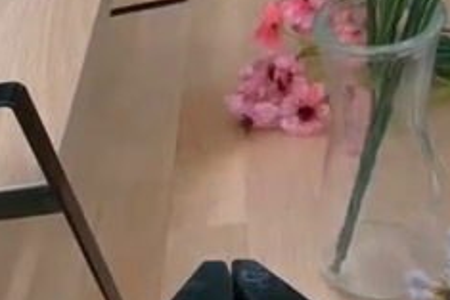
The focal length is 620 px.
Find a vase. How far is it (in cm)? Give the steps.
Position in the image: (382, 203)
Opposite edges: (327, 150), (432, 148)
Size in pixels = √((432 - 327)² + (150 - 148)²) = 105 px
True size ≈ 4.3 cm
Depth = focal length · true size / size in pixels = 620 · 4.3 / 105 = 25.4 cm
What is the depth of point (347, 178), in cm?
26.6
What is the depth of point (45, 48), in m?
0.262
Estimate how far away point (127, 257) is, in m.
0.366
